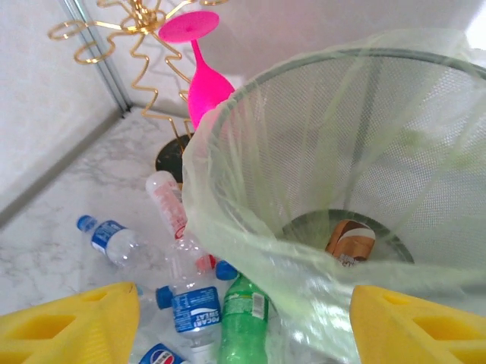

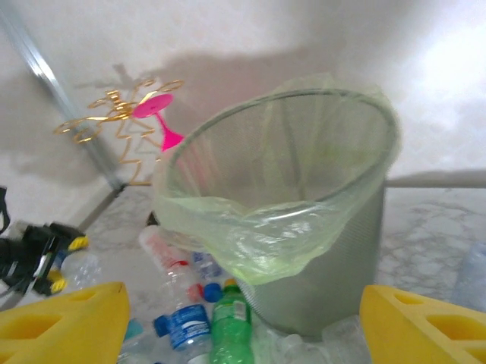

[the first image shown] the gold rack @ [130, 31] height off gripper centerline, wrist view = Up by 94 mm
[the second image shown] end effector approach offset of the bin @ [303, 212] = 142 mm
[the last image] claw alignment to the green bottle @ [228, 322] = Left by 23 mm, down by 286 mm
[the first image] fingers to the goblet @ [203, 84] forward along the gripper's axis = 351 mm
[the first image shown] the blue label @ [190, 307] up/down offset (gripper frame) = Down by 229 mm
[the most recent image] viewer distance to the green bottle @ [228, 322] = 426 mm
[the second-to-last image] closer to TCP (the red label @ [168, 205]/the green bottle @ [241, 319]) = The green bottle
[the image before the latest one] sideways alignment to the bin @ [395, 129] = Right by 176 mm
